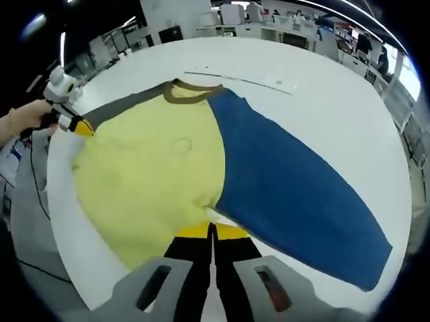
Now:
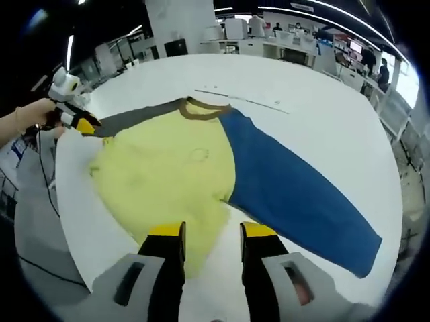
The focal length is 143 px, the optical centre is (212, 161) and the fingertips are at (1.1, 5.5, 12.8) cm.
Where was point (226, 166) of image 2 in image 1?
[214, 158]
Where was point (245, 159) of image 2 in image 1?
[238, 148]
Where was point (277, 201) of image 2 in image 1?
[278, 203]
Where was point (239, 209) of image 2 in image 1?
[229, 213]
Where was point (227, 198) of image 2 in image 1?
[215, 199]
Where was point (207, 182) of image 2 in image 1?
[190, 179]
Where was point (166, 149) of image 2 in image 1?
[144, 141]
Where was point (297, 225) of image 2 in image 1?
[300, 234]
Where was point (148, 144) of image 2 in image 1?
[126, 136]
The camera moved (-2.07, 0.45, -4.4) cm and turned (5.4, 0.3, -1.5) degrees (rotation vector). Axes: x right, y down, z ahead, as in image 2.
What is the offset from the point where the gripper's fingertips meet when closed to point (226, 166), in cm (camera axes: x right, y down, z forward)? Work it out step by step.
Match in image 1: (214, 158)
Lens distortion: small
Without the rotation = (214, 158) rotated by (-5.4, -0.3, 1.5) degrees = (213, 172)
Shift in x = 213 − 226 = -13 px
Pixels from centre = 213 − 212 = 1 px
Depth = (focal length × move right − pixels from centre × move ahead) ÷ shift = (143 × (-2.07) − 1 × (-4.4)) ÷ (-13) = (-296.01 − (-4.4)) ÷ (-13) = -291.61 ÷ (-13) = 22.4 cm
Right of the camera ≈ 2.1 cm
Down from the camera ≈ 0.9 cm
Offset = (right, down, depth) − fingertips = (2.1, 0.9, 22.4) − (1.1, 5.5, 12.8) = (1.0, -4.6, 9.6) cm
If I closed now, would that point be between the fingertips? no
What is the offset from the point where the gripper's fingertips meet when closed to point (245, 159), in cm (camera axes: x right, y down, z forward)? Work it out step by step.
Match in image 1: (238, 148)
Lens distortion: small
Without the rotation = (238, 148) rotated by (-5.4, -0.3, 1.5) degrees = (237, 162)
Shift in x = 237 − 245 = -8 px, too small to triangulate
Depth ≈ 22.3 cm
Right of the camera = (x − centre x) × depth ÷ focal length = (245 − 212) × 22.3 ÷ 143 = 5.1 cm
Down from the camera = (y − centre y) × depth ÷ focal length = (159 − 161) × 22.3 ÷ 143 = -0.3 cm
Offset = (right, down, depth) − fingertips = (5.1, -0.3, 22.3) − (1.1, 5.5, 12.8) = (4.0, -5.8, 9.5) cm
If I closed now, would that point be between the fingertips? no
